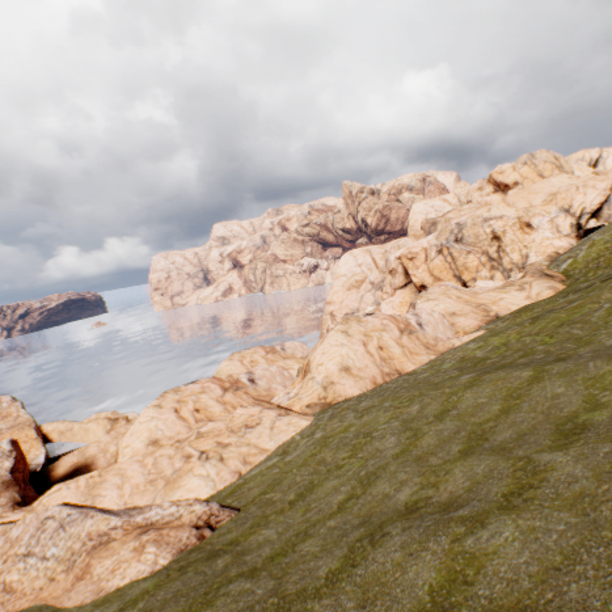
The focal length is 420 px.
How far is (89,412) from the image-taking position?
79335 mm

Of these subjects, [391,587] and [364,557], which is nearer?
[391,587]

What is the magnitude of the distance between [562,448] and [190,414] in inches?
1103

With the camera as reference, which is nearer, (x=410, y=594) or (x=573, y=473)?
(x=410, y=594)

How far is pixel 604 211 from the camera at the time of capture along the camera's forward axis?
62.7 meters

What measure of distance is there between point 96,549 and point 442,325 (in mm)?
34491

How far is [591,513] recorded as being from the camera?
23.3 ft

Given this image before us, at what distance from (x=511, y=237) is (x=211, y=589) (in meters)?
68.4

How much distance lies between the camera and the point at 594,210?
62.7 meters

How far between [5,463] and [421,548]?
124ft

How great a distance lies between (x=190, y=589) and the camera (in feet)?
40.0

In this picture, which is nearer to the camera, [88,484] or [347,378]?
[88,484]

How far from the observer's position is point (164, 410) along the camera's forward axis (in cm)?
3326

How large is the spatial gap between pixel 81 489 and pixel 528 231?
69.5 metres

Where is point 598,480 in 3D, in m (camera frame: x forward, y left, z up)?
(7.96, -5.92, -3.53)

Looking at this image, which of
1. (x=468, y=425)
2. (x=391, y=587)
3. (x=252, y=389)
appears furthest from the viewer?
(x=252, y=389)

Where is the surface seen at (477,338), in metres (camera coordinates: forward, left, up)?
(35.88, -15.35, -2.94)

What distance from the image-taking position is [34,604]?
15886mm

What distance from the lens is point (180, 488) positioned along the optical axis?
23.4 m

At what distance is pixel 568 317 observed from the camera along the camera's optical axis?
2759 cm

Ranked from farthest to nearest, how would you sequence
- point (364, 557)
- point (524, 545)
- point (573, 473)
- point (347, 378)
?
point (347, 378) → point (364, 557) → point (573, 473) → point (524, 545)

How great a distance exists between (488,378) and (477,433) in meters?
5.43

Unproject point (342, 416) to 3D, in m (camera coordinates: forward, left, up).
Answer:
(25.16, -2.32, -6.62)
